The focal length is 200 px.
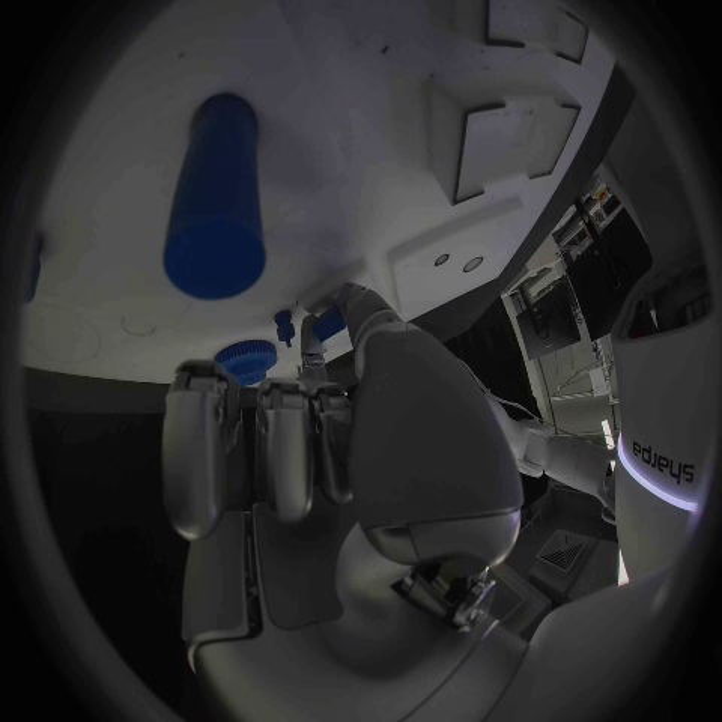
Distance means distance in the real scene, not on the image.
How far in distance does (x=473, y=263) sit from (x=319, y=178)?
6.52 inches

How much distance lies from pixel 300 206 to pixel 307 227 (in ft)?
0.041

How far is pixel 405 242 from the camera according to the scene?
4.95 inches

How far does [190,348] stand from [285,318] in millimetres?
80

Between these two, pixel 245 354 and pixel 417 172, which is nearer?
pixel 417 172

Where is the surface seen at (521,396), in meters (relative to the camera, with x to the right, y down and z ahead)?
(1.168, 0.205, 1.138)

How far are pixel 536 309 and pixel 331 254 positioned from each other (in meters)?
1.832

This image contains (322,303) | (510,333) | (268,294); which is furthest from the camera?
(510,333)

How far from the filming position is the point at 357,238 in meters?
0.108

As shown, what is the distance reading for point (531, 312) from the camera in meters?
1.200

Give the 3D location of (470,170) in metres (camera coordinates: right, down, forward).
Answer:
(0.045, -0.060, 0.059)

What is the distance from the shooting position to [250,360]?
16.3 centimetres

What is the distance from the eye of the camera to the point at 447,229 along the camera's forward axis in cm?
11.9

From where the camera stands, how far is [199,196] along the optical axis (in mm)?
20

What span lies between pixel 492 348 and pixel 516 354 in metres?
0.189

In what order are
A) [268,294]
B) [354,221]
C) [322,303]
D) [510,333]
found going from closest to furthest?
[354,221] < [268,294] < [322,303] < [510,333]

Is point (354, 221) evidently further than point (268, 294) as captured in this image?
No

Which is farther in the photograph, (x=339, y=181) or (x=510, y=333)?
(x=510, y=333)

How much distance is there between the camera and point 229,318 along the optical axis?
0.401 ft

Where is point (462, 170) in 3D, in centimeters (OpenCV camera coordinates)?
(4.1, -5.9, 5.8)

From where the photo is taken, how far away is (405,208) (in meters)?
0.098

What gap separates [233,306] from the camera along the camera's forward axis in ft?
0.374

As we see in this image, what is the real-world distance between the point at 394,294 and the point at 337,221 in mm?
102
